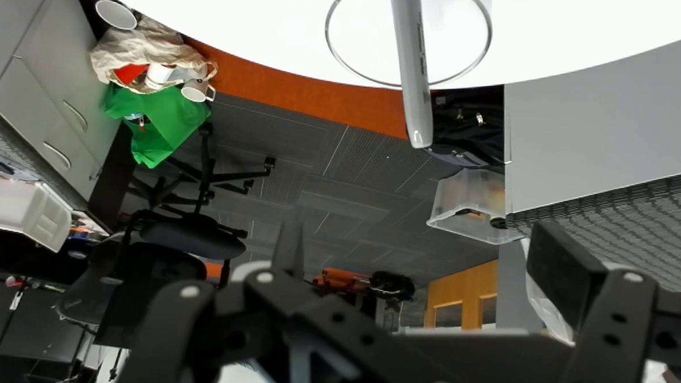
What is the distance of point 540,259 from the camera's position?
5.99 inches

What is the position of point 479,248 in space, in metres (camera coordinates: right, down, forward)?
(1.095, 0.453, 3.329)

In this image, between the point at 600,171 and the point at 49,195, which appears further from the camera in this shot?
the point at 49,195

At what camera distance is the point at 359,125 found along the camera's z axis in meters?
1.880

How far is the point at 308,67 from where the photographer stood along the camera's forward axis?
0.375 meters

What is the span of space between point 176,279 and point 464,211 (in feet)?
6.129

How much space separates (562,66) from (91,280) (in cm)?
299.9

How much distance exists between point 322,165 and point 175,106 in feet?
2.882

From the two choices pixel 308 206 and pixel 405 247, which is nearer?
pixel 308 206

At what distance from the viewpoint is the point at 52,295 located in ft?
12.639

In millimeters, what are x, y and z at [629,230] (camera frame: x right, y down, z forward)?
(688, 93, 1011)

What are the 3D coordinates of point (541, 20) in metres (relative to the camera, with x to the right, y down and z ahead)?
(0.140, -0.119, 0.293)

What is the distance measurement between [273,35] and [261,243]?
13.124ft

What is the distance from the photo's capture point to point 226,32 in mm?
349

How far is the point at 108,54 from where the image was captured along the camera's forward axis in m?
1.408

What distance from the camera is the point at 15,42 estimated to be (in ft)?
3.584

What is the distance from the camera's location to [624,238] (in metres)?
1.061

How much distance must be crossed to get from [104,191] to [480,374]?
86.12 inches

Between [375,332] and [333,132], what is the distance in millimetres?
1934

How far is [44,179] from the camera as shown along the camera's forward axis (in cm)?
139.0

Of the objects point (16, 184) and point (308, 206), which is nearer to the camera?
point (16, 184)

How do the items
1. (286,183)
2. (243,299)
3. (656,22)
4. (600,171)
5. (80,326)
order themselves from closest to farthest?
(243,299) < (656,22) < (600,171) < (286,183) < (80,326)

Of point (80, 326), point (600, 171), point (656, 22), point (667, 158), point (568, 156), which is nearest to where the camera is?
point (656, 22)
